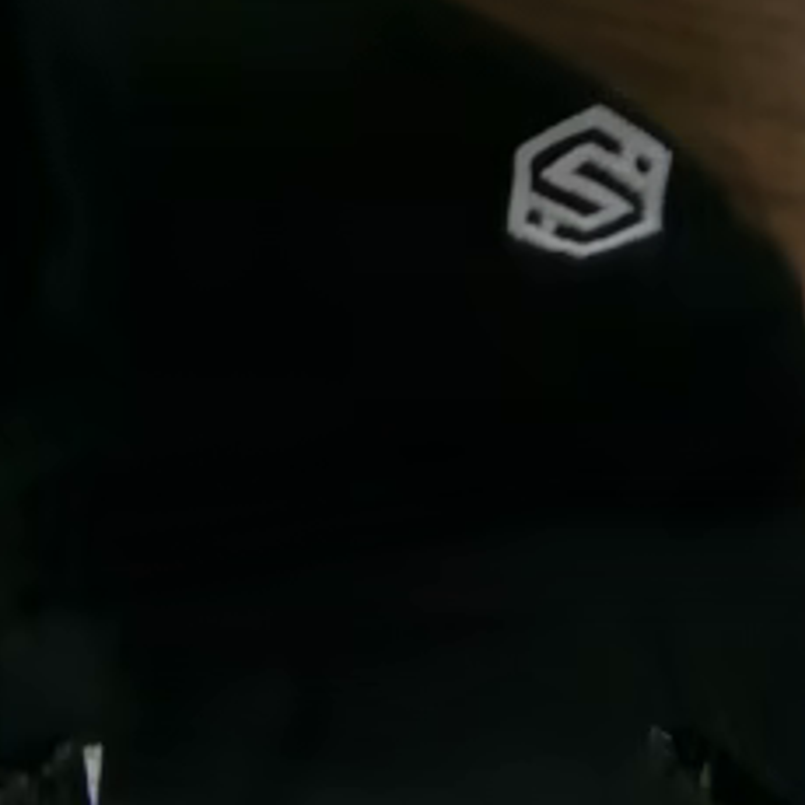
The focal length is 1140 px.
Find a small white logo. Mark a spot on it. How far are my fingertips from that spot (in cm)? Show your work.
Where the fingertips would meet: pixel (350, 784), depth ≈ 9.5 cm
Small white logo: pixel (589, 166), depth ≈ 13.3 cm
Ahead = object depth - fingertip depth = 13.3 - 9.5 = 3.8 cm
Right of the fingertips ≈ 2.8 cm
Down from the fingertips ≈ -5.9 cm
Distance = sqrt(ahead^2 + right^2 + down^2) = sqrt(3.8^2 + 2.8^2 + (-5.9)^2) = 7.6 cm
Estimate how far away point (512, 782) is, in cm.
14.4
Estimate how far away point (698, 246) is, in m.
0.132
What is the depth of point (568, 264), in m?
0.133
